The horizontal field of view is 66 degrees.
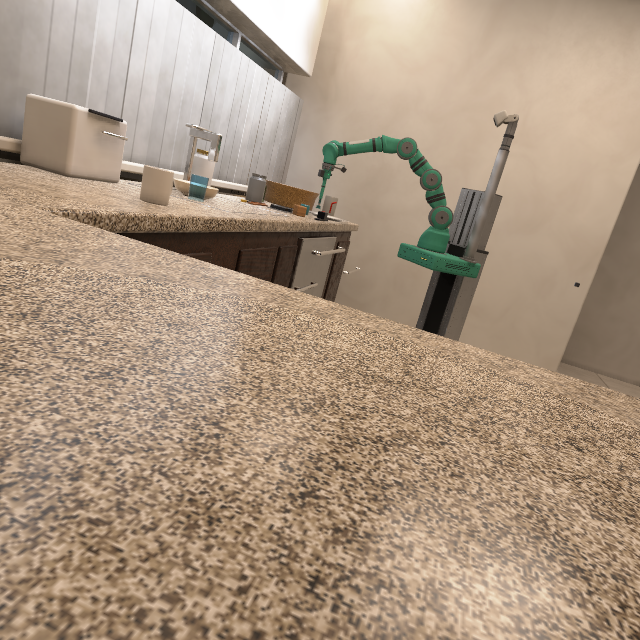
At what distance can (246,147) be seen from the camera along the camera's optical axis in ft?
10.37

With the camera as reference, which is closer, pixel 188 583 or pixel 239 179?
pixel 188 583

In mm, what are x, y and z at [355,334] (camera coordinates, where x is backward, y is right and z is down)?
(-605, 44, 18)

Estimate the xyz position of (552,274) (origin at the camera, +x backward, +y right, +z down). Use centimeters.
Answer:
(-379.7, 179.4, -35.1)

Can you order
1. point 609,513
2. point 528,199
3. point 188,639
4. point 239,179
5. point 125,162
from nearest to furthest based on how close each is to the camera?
point 188,639 → point 609,513 → point 125,162 → point 239,179 → point 528,199

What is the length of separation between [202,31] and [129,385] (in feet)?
8.35

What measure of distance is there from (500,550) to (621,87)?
4179 mm

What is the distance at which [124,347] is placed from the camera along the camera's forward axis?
391mm

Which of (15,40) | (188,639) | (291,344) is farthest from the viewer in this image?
(15,40)

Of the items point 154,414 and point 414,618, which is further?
point 154,414

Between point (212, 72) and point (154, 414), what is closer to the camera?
point (154, 414)

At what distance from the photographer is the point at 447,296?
2.73 metres

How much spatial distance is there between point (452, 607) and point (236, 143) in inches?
122.58

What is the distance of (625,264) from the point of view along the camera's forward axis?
15.750 ft

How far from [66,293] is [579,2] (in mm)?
4233

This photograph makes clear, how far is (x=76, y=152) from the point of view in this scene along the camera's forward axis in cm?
154.9

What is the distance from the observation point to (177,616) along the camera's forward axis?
175 millimetres

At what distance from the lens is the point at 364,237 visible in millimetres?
4167

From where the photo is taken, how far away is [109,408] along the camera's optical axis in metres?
0.30

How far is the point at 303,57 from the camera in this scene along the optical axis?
11.499 ft

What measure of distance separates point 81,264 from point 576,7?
4135 mm

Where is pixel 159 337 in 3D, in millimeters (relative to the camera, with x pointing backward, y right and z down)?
(-431, -140, 15)

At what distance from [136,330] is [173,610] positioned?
29.4 cm
